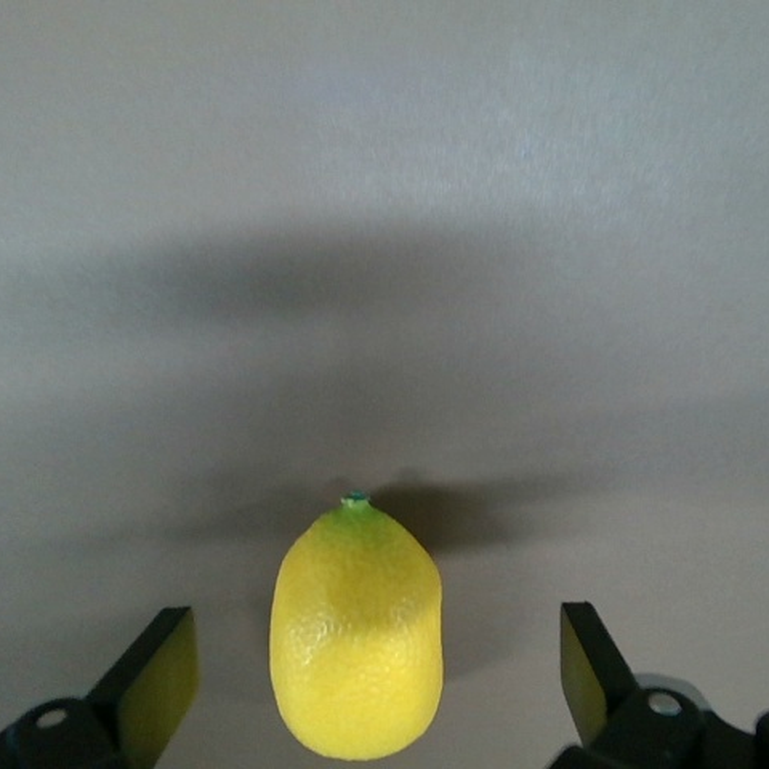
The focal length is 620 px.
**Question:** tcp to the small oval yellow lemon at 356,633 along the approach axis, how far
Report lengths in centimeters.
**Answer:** 2.2 centimeters

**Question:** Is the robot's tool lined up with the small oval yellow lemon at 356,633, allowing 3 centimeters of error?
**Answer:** yes

